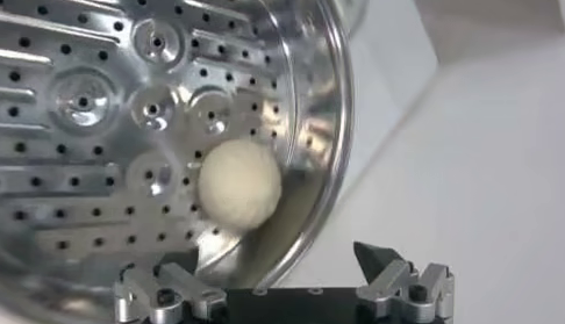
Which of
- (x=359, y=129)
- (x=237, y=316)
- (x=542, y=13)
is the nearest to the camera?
(x=237, y=316)

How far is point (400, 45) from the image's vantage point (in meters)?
0.707

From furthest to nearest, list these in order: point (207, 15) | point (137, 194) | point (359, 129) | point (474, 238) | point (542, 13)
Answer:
point (542, 13), point (359, 129), point (474, 238), point (207, 15), point (137, 194)

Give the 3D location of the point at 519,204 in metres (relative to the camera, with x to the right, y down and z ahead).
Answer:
(0.298, 0.054, 0.498)

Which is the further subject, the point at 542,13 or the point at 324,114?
the point at 542,13

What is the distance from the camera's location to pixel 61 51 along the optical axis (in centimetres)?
25.4

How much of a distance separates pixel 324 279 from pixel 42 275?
1.247ft

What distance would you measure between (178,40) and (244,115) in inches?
3.37

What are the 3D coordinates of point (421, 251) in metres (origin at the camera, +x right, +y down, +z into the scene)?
(0.182, 0.118, 0.512)

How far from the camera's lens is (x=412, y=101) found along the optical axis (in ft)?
2.422

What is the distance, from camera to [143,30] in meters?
0.287

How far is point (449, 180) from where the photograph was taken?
57.9 centimetres

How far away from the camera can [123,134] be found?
0.933 ft

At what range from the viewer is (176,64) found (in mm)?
305

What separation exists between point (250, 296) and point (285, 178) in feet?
0.665

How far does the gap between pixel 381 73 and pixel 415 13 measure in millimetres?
150

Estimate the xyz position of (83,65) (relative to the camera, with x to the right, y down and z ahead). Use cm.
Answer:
(-14.2, -6.8, 26.3)

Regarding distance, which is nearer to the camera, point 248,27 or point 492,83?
point 248,27

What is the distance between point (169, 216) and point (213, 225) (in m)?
0.042

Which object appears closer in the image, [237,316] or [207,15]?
[237,316]

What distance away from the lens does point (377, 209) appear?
60.1cm

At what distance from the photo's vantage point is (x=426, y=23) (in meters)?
0.782

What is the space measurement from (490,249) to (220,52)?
1.280 ft
